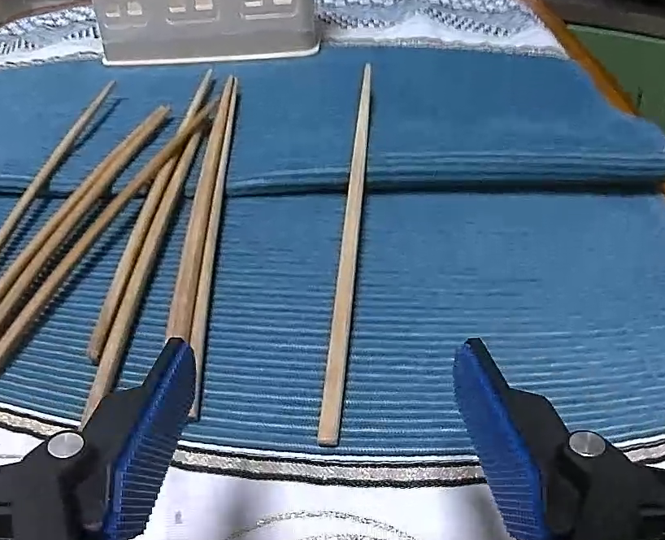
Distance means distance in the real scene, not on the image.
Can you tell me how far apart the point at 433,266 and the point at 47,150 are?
25.4cm

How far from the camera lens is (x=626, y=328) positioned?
20.2 cm

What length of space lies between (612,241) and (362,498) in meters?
0.185

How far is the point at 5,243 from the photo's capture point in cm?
23.4

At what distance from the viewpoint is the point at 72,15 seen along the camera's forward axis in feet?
1.594

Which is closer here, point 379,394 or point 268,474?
point 268,474

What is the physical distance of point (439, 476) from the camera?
165 millimetres

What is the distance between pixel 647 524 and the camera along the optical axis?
0.064 m

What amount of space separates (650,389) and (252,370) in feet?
0.556

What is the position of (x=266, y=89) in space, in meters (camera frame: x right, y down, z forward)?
(-0.047, -0.126, 0.334)

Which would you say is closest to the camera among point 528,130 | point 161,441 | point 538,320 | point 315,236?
point 161,441

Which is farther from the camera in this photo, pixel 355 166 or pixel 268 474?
pixel 355 166

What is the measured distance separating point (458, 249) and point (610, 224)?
94 millimetres

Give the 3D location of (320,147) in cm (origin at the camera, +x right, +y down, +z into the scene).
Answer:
(-0.7, -6.9, 27.7)

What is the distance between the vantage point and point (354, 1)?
46.1 cm

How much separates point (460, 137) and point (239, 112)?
0.143 m

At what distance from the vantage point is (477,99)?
32.1cm

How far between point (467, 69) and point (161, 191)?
9.71 inches

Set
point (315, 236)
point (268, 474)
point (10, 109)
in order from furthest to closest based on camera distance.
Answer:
1. point (10, 109)
2. point (315, 236)
3. point (268, 474)

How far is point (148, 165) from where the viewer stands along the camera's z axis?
0.845 ft

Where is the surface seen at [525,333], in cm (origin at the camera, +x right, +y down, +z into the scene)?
(8.3, 2.9, 20.4)

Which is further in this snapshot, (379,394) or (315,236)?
(315,236)

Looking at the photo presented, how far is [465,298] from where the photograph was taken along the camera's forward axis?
0.219m
